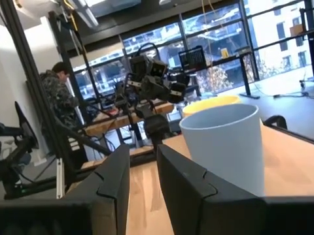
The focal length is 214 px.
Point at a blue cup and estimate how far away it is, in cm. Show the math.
Location: (223, 147)
Edges: (191, 154), (262, 148)
Size in the image = sqrt((262 - 191)^2 + (154 - 148)^2) = 71 px
Physical size ≈ 6.5 cm
Depth = focal length * physical size / size in the image = 214 * 6.5 / 71 = 19.6 cm
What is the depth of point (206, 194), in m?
0.062
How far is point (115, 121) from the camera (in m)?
1.772
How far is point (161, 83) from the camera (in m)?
0.606
